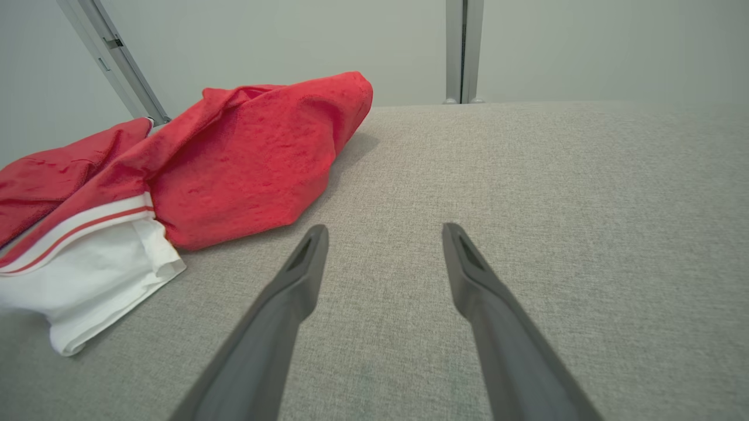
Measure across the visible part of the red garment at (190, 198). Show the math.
Real size ≈ 9.6 cm
Edges: (170, 123), (204, 247)
Size in the image = √((204 - 170)² + (247 - 123)²) = 129 px
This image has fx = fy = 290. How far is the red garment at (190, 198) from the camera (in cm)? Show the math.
Distance from the camera = focal length · real size / size in the image = 290 · 9.6 / 129 = 21.6 cm
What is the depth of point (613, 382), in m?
0.13
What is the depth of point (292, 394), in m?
0.16
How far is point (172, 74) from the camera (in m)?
0.88
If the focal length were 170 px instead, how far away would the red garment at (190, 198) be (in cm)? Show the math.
Distance from the camera = focal length · real size / size in the image = 170 · 9.6 / 129 = 12.7 cm
